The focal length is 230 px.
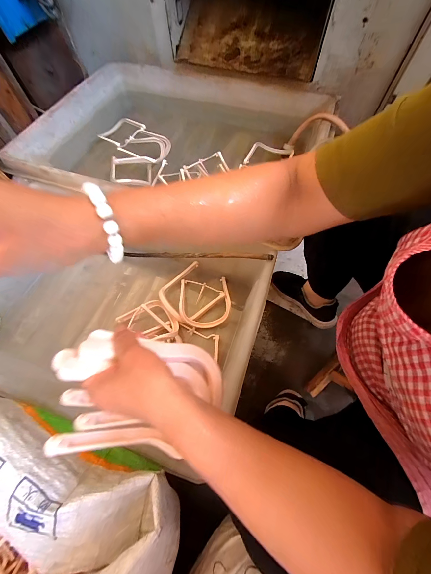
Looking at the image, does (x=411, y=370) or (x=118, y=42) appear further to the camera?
(x=118, y=42)

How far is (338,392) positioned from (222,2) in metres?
1.586

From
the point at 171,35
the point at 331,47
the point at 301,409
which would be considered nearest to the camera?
the point at 301,409

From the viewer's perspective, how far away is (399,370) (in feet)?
0.817

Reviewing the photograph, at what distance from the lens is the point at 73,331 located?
89.0cm

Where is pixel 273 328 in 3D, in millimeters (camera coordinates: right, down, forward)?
(191, 137, 757)

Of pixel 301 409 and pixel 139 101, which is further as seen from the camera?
pixel 139 101

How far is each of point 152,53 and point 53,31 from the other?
1.441 ft

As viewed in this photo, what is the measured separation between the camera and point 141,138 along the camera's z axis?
3.270 ft

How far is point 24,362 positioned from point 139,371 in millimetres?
650

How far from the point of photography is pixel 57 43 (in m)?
1.087

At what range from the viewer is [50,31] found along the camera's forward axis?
103.7cm

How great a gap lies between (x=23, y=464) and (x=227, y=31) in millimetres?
1717

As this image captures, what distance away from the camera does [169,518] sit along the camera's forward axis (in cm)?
31.8

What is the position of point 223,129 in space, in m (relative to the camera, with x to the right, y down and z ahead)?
(0.040, -0.786, 1.144)

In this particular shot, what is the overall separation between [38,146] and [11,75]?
320 mm

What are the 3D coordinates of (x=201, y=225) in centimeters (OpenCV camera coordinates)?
(-1.4, -6.1, 22.5)

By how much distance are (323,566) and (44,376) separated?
0.697 metres

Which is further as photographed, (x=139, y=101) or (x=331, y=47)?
(x=139, y=101)

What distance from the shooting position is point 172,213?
0.668ft

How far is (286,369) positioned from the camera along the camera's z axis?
71.5 centimetres

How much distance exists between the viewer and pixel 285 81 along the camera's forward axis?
97.5 centimetres

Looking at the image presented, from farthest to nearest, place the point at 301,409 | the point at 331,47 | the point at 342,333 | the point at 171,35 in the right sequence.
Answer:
the point at 171,35, the point at 331,47, the point at 301,409, the point at 342,333
